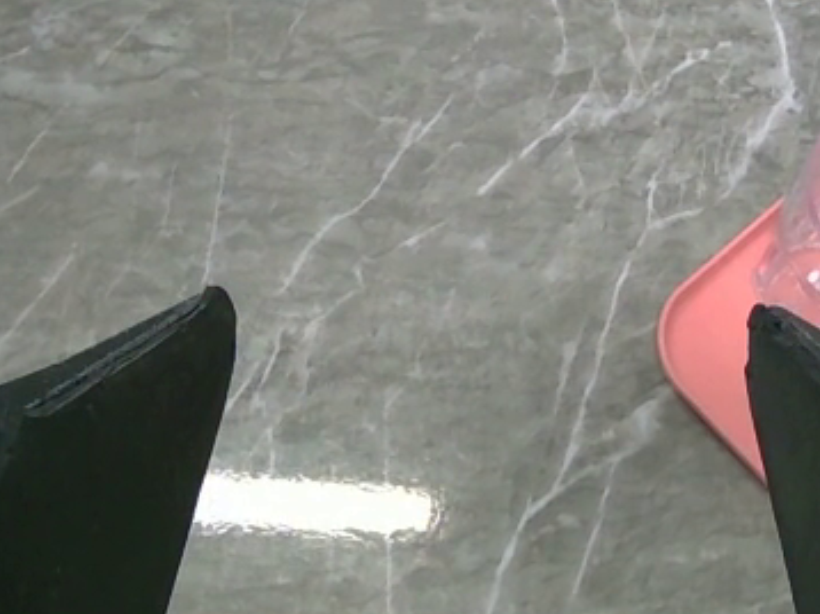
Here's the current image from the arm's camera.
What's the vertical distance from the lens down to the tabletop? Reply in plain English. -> It's 38.3 centimetres up.
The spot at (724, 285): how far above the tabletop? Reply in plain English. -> It's 0.0 centimetres up.
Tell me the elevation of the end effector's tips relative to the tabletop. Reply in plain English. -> I'd estimate 24.1 centimetres.
